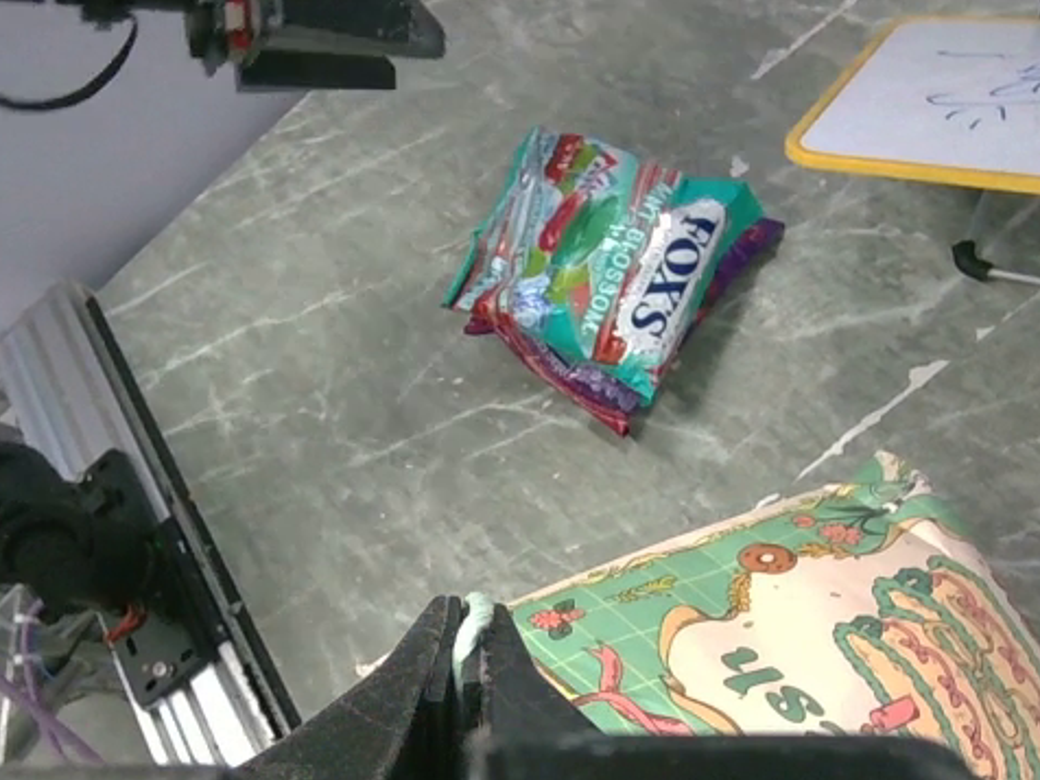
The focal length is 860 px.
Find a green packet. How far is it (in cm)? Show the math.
Location: (601, 243)
Endpoints: (553, 351), (650, 162)
Size in the image = √((650 − 553)² + (351 − 162)²) = 212 px
True size ≈ 12.1 cm
Distance = focal length × true size / size in the image = 860 × 12.1 / 212 = 49.1 cm
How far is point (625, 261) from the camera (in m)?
0.470
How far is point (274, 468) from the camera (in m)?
0.612
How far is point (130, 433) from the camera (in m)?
0.669
